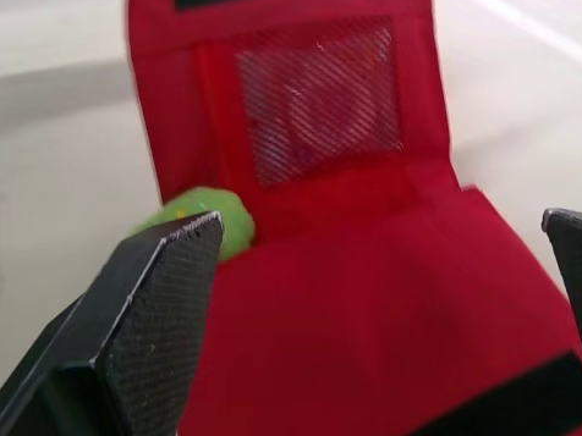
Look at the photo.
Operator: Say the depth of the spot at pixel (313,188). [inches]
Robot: 11.1 in
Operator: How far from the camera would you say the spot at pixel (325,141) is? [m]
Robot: 0.279 m
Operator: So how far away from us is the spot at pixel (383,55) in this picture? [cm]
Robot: 26.7 cm
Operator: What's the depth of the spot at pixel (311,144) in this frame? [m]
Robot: 0.279 m
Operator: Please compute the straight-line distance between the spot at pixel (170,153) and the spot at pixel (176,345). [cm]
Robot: 20.9 cm
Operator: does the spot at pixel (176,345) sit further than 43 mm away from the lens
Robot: yes
